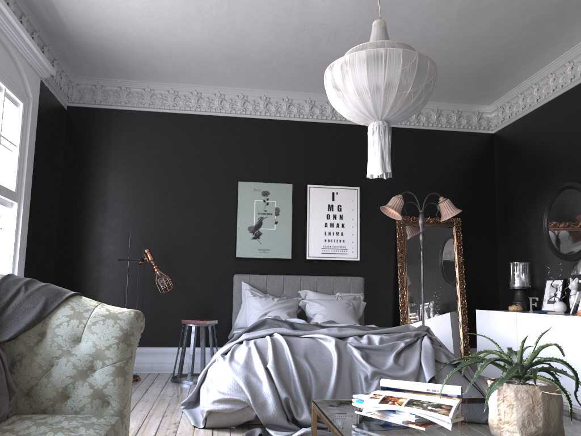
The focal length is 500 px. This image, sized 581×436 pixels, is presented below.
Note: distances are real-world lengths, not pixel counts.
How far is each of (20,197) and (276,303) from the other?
305cm

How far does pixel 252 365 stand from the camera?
13.3 feet

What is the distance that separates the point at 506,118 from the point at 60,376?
6.74 m

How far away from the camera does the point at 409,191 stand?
735 cm

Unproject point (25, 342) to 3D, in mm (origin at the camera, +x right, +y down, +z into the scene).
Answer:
(-1358, 587, 2581)

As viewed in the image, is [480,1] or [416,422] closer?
[416,422]

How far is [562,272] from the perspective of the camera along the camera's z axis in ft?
18.5

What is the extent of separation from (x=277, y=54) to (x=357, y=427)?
5.10m

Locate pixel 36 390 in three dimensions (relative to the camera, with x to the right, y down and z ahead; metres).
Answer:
(-1.29, 0.82, 2.54)

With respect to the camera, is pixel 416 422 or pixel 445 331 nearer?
pixel 416 422

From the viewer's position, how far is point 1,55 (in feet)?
15.1

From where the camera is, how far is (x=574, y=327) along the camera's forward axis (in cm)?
484

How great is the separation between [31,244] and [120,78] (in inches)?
101

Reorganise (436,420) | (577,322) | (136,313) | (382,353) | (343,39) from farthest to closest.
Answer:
1. (343,39)
2. (577,322)
3. (382,353)
4. (136,313)
5. (436,420)

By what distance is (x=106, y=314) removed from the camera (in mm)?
2742

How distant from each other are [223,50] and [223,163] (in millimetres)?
1600

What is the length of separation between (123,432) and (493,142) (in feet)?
22.4

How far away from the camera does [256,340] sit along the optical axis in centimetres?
436

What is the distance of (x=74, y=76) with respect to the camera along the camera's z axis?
6.73 m

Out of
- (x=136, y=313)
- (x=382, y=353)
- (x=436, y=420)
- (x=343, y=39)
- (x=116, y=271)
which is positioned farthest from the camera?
(x=116, y=271)

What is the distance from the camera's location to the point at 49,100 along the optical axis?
20.1 feet

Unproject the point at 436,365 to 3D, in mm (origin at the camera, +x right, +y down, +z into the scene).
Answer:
(1232, 1161, 4241)

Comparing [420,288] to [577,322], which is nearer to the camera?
[577,322]
